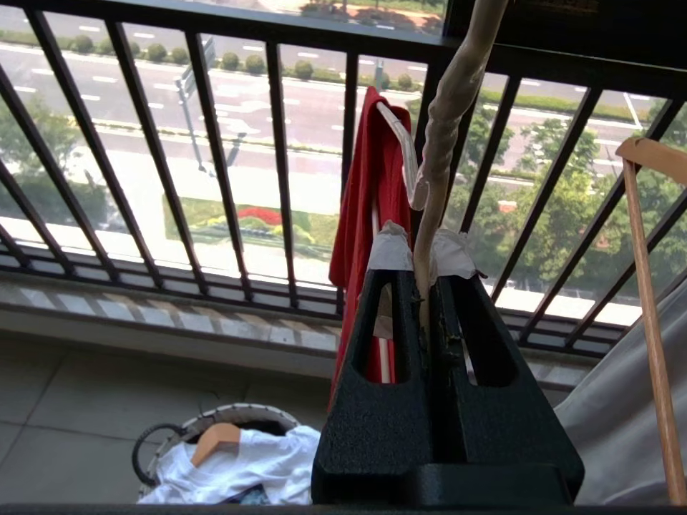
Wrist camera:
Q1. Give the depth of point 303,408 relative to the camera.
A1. 1.442 meters

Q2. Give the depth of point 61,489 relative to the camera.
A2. 1.369 meters

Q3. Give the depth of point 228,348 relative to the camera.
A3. 1.418 meters

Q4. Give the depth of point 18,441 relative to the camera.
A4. 1.456 meters

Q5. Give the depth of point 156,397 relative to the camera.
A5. 1.508 meters

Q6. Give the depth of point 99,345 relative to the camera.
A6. 1.579 meters

